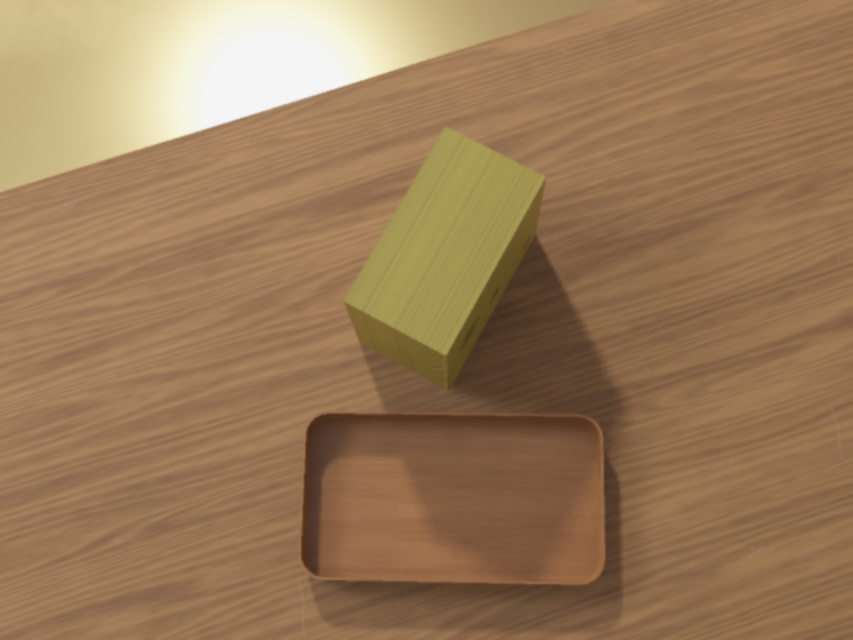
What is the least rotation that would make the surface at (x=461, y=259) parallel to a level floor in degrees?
~0°
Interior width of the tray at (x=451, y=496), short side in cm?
~10.9 cm
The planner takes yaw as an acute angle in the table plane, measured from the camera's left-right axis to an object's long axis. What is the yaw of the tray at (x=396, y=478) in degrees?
~1°
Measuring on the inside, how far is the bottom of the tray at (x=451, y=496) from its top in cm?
~2.4 cm
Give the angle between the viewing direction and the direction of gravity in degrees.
~14°
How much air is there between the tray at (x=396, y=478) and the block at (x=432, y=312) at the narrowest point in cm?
~2.0 cm
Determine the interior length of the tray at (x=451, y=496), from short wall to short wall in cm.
~19.9 cm
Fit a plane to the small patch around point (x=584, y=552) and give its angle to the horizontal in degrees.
~0°
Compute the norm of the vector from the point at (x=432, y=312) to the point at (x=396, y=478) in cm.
~14.9 cm
